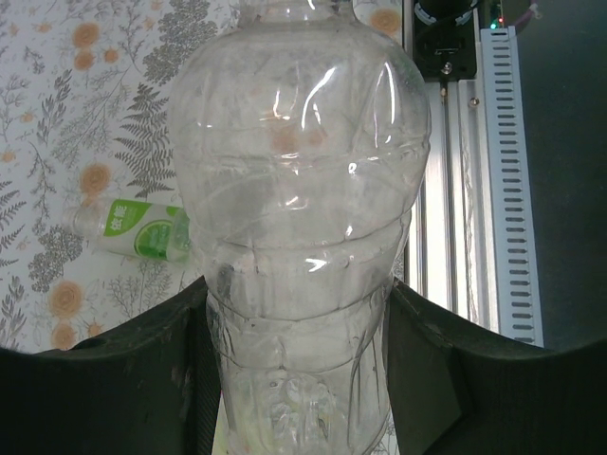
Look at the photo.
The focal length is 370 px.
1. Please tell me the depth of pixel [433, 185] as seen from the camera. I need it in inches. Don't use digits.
Sixteen inches
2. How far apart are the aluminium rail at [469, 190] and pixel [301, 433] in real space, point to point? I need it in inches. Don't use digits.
Fifteen inches
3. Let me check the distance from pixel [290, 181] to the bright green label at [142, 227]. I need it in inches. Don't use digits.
Thirteen inches
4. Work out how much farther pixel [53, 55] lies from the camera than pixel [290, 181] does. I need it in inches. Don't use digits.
Seventeen inches
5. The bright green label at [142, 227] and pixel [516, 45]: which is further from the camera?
Pixel [516, 45]
